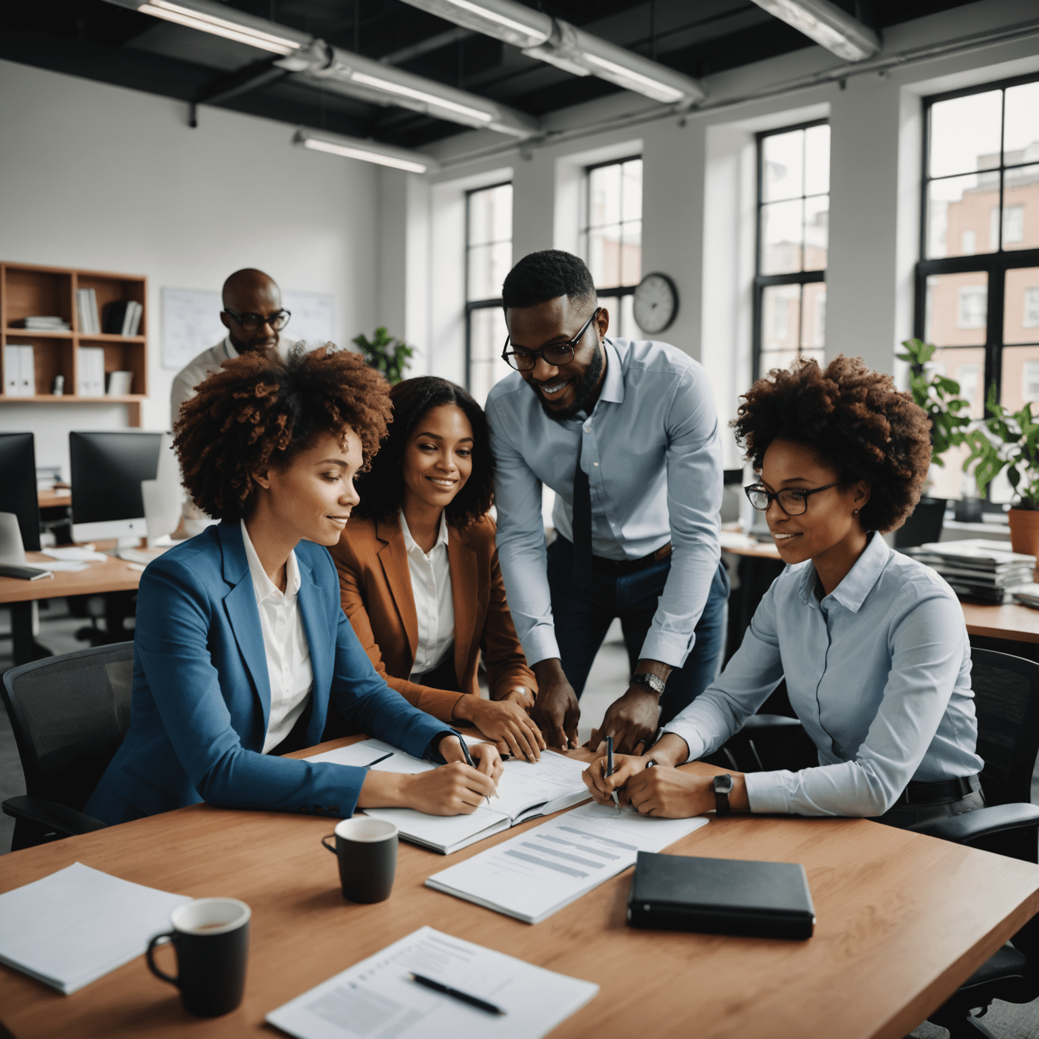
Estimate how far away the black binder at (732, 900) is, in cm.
98.8
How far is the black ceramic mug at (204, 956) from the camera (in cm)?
81.9
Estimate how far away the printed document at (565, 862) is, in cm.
113.5
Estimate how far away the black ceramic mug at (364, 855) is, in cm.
102.3
